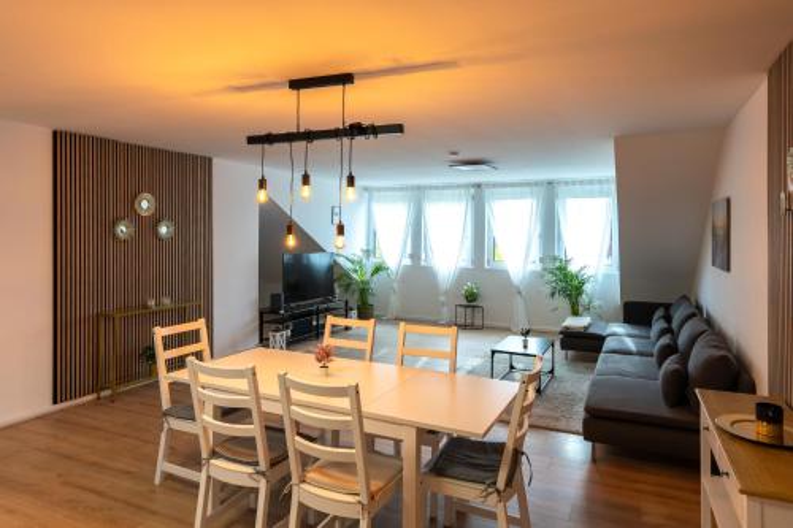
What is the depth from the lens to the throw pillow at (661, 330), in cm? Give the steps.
Edges: (650, 336), (669, 324)
Actual size across the line of sight ≈ 23.7 cm
Size in pixels = √((669 − 650)² + (336 − 324)²) = 22 px
Focal length ≈ 510 px
Distance from the camera = focal length × actual size / size in pixels = 510 × 23.7 / 22 = 549.4 cm
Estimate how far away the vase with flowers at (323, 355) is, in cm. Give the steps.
Edges: (323, 343), (323, 368)
Actual size across the line of sight ≈ 14.9 cm
Size in pixels = 368 − 343 = 25 px
Distance from the camera = focal length × actual size / size in pixels = 510 × 14.9 / 25 = 304.0 cm
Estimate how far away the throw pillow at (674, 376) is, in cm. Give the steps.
Edges: (673, 354), (673, 407)
Actual size across the line of sight ≈ 36.2 cm
Size in pixels = 407 − 354 = 53 px
Distance from the camera = focal length × actual size / size in pixels = 510 × 36.2 / 53 = 348.3 cm
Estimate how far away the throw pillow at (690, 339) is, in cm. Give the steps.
Edges: (705, 319), (678, 352)
Actual size across the line of sight ≈ 36.3 cm
Size in pixels = √((705 − 678)² + (352 − 319)²) = 43 px
Distance from the camera = focal length × actual size / size in pixels = 510 × 36.3 / 43 = 430.5 cm
